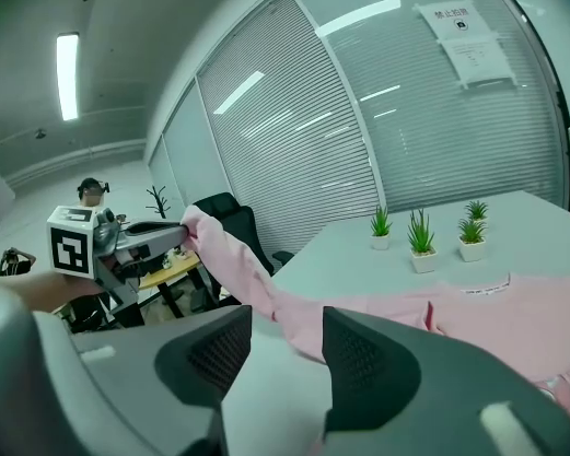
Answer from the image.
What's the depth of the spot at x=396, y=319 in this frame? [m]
The spot at x=396, y=319 sits about 0.216 m away.
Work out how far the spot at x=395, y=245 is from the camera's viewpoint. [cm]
That's 44.3 cm.
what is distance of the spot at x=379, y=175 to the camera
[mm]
About 731 mm from the camera.
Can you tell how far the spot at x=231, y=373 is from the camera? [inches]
I'd estimate 2.8 in.
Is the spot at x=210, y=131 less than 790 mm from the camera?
no
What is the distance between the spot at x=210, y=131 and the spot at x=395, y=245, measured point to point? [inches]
61.1 in
